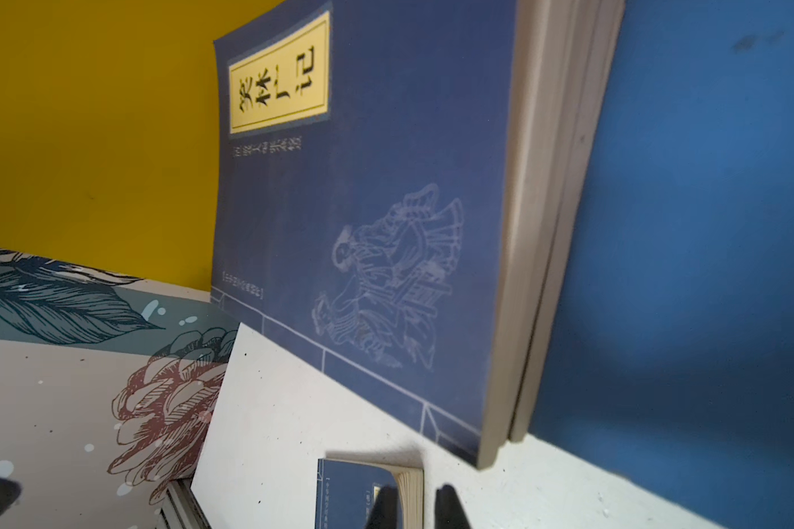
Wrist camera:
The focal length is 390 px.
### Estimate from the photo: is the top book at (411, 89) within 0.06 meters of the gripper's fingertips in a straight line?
No

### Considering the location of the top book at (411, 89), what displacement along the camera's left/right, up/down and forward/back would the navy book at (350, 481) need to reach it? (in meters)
Right: 0.06 meters, then up: 0.21 meters, then back: 0.23 meters

